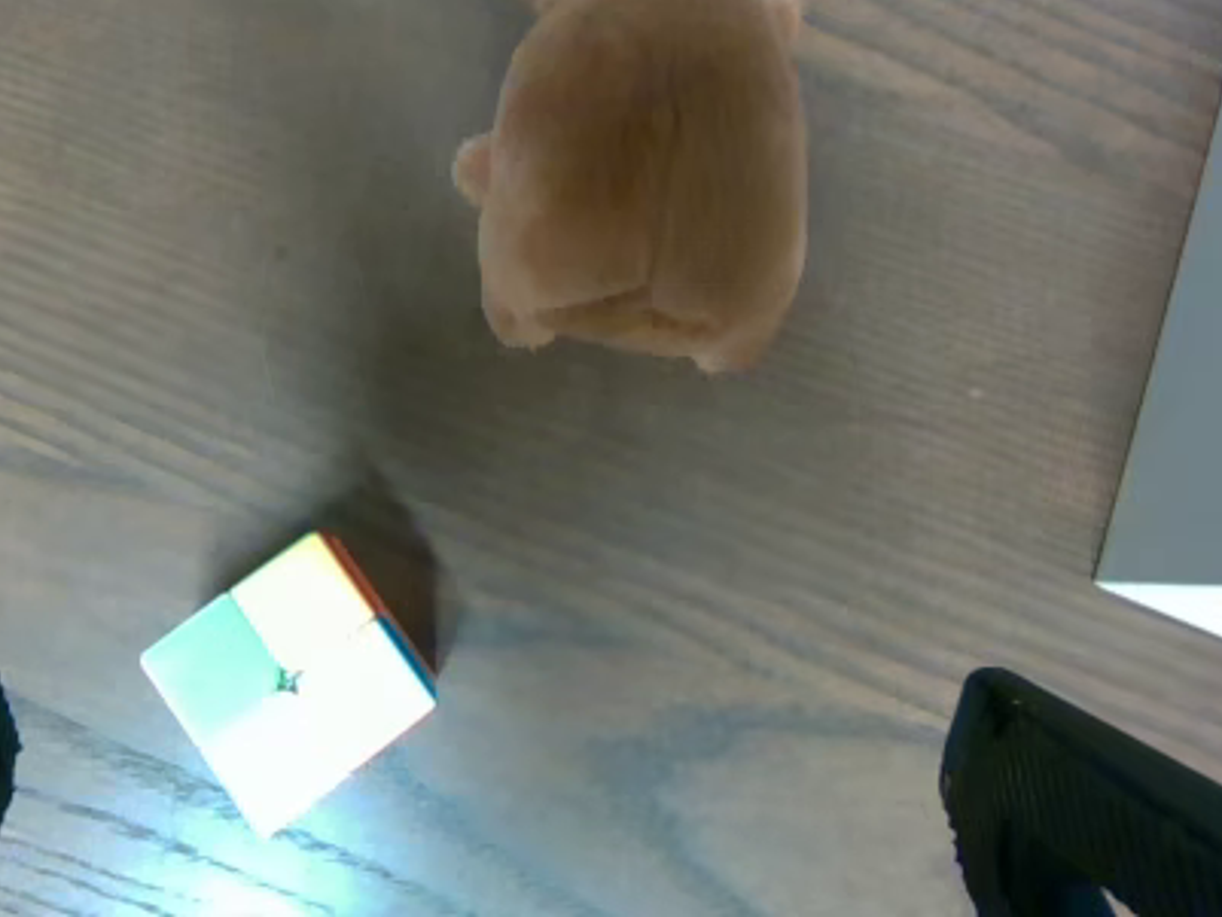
Input: Compared to 7 cm, is the small multicoloured cube wider?
Output: No.
Input: Looking at this photo, what's the depth of the small multicoloured cube?
Output: 22.4 cm.
Input: Estimate the distance between the camera and the plush.
Output: 22.7 cm.
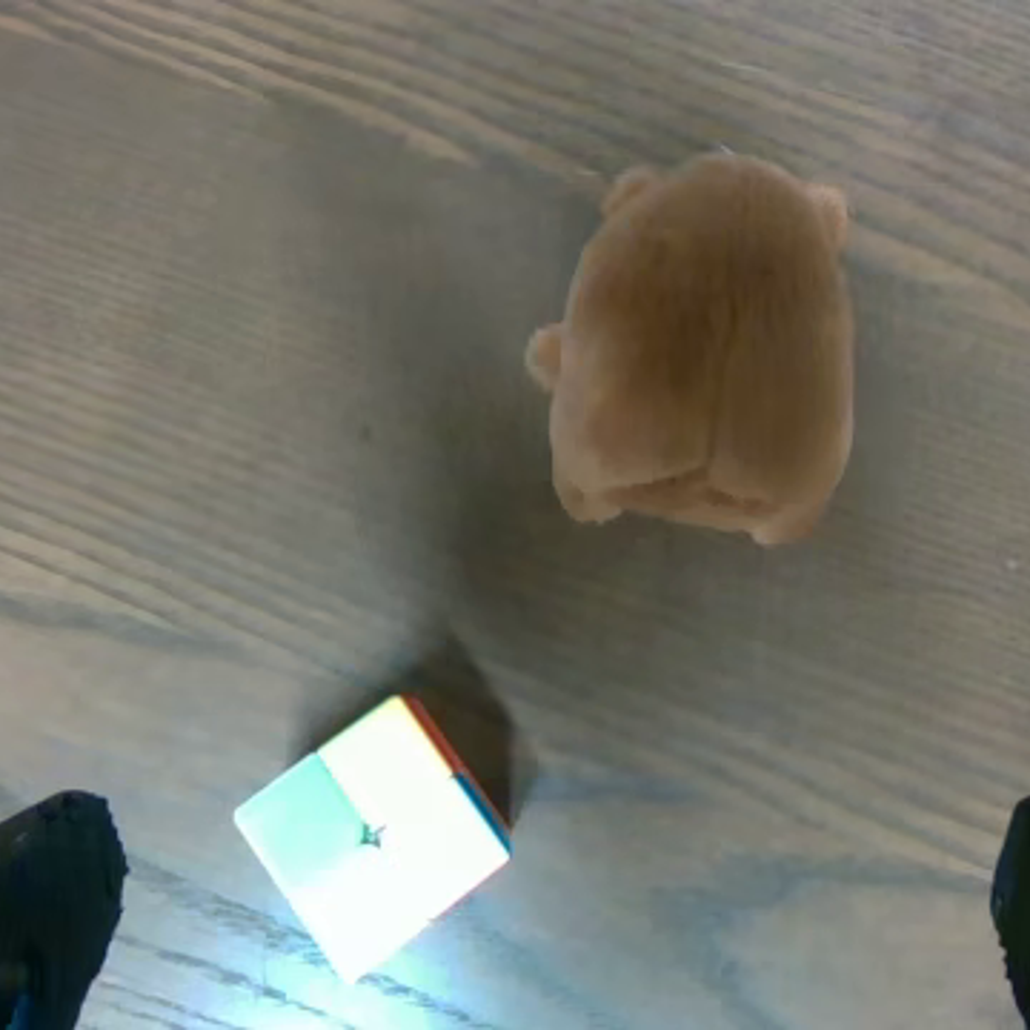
Input: Looking at this photo, what's the depth of the plush?
Output: 23.1 cm.
Input: Estimate the distance between the camera and the small multicoloured cube.
Output: 22.5 cm.
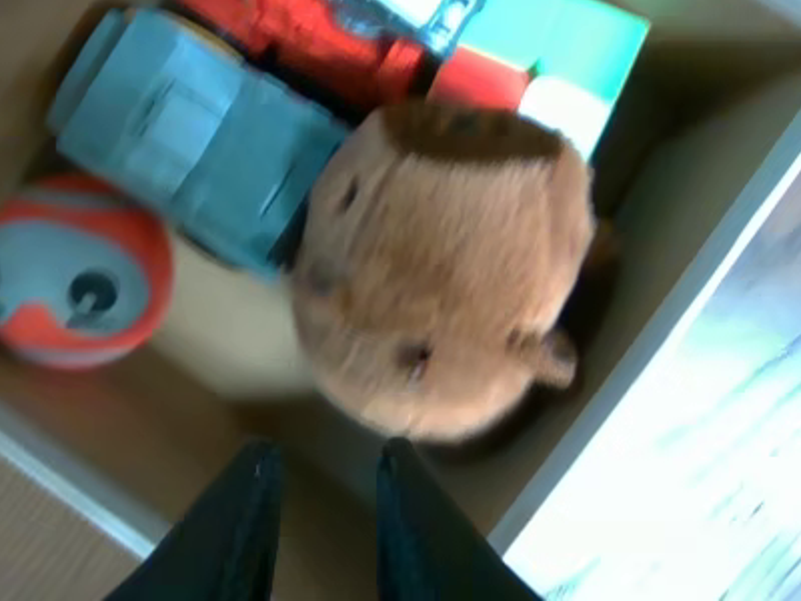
Input: Looking at this photo, what's the depth of the brown plush?
Output: 14.0 cm.
Input: Estimate the distance between the camera and the eye seen at <93, 291>.
Output: 18.1 cm.
